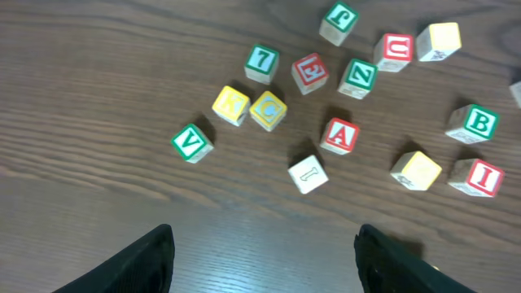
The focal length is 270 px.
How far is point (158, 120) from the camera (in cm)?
31.3
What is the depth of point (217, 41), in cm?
32.5
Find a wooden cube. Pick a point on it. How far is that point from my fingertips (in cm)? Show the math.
Where the fingertips would meet: pixel (259, 240), depth ≈ 9.5 cm
Wooden cube: pixel (476, 177), depth ≈ 26.3 cm
Forward = object depth - fingertip depth = 26.3 - 9.5 = 16.8 cm
Right of the fingertips ≈ 21.6 cm
Down from the fingertips ≈ -0.3 cm
Straight-line distance = √(forward² + right² + down²) = √(16.8² + 21.6² + (-0.3)²) = 27.4 cm
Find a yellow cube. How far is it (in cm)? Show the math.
Pixel: (269, 110)
Opposite edges: (258, 123), (278, 99)
Apparent size = √((278 - 258)² + (123 - 99)²) = 31 px
Physical size ≈ 3.3 cm
Distance from the camera = focal length × physical size / apparent size = 270 × 3.3 / 31 = 28.7 cm
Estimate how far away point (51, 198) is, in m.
0.305
